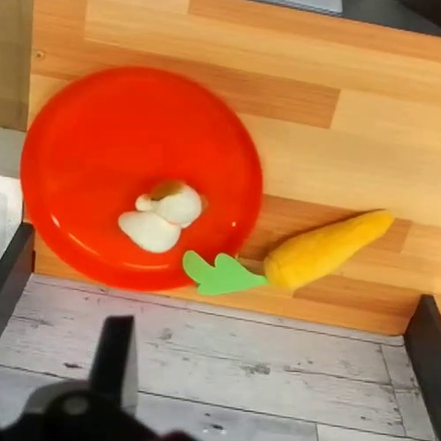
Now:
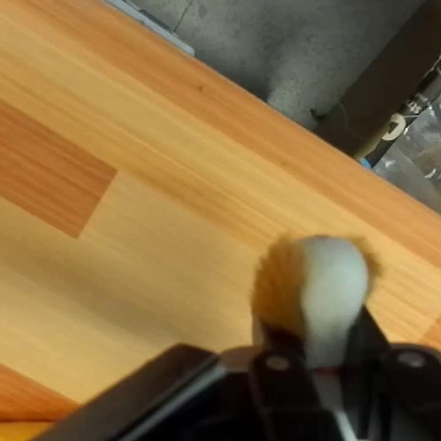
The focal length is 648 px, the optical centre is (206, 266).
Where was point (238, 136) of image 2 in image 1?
[395, 51]
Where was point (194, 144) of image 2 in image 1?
[374, 63]
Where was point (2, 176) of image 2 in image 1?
[287, 111]
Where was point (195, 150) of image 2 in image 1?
[376, 66]
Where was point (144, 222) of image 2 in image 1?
[359, 109]
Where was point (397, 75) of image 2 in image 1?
out of view
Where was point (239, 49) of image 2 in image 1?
out of view
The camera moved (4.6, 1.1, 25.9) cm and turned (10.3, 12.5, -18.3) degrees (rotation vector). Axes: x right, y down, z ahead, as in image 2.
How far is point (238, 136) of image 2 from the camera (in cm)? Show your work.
In image 1: (395, 51)
Lens distortion: small
Corrected for the turn = (395, 51) rotated by (-10.3, -12.5, 18.3) degrees = (282, 222)
Shift in y = 222 - 136 = 86 px
Pixels from centre = 222 - 266 = -44 px
Depth = (focal length * move down - pixels from centre * move ahead) / shift = (648 * 1.1 - (-44) * 25.9) / 86 = (712.8 - (-1139.6)) / 86 = 1852.4 / 86 = 21.5 cm
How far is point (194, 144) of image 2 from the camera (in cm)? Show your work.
In image 1: (374, 63)
Lens distortion: small
Corrected for the turn = (374, 63) rotated by (-10.3, -12.5, 18.3) degrees = (261, 225)
Shift in y = 225 - 144 = 81 px
Pixels from centre = 225 - 266 = -41 px
Depth = (focal length * move down - pixels from centre * move ahead) / shift = (648 * 1.1 - (-41) * 25.9) / 81 = (712.8 - (-1061.9)) / 81 = 1774.7 / 81 = 21.9 cm
